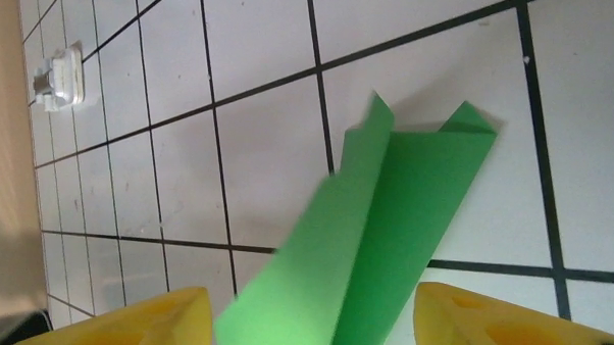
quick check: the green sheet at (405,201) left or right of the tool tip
right
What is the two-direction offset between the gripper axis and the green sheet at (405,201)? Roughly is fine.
4 centimetres to the right and 3 centimetres down
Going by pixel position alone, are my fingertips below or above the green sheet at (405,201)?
below
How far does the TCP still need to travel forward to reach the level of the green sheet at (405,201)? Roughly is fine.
approx. 9 centimetres
